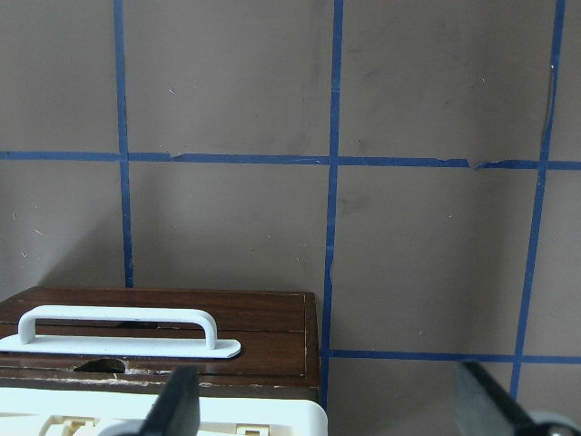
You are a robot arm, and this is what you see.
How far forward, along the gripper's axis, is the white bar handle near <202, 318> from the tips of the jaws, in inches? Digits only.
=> 7.1
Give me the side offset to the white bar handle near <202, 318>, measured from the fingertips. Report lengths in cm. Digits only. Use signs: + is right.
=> -8.7
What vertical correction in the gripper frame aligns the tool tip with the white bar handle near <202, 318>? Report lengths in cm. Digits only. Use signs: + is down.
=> 4.2
